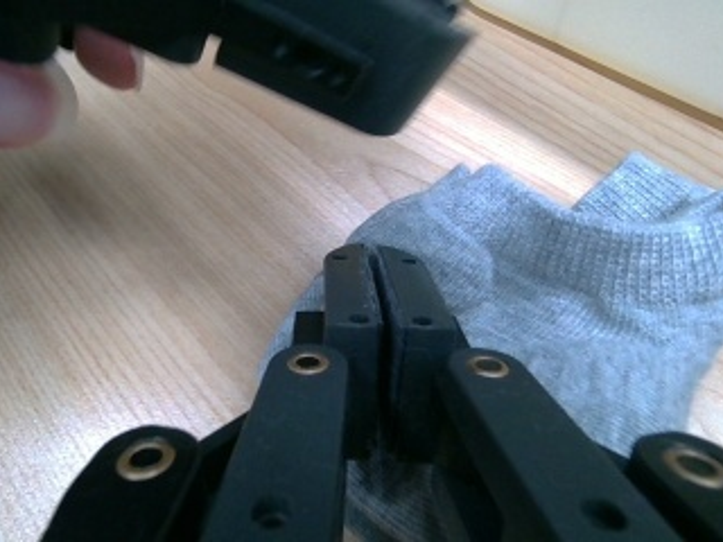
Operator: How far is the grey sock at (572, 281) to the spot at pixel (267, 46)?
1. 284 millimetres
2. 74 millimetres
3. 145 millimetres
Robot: 2
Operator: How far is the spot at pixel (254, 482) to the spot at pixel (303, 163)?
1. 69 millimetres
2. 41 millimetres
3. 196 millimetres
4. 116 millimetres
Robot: 4
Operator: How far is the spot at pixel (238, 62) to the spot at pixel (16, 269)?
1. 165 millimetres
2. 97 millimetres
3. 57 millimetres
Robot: 2
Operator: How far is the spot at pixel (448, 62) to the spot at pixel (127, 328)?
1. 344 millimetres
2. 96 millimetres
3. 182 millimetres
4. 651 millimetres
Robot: 2
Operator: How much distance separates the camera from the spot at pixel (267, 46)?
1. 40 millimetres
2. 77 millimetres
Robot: 2
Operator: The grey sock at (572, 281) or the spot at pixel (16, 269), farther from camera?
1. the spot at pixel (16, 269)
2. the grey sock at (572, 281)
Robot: 1
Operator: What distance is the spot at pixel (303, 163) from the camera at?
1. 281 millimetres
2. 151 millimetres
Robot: 2
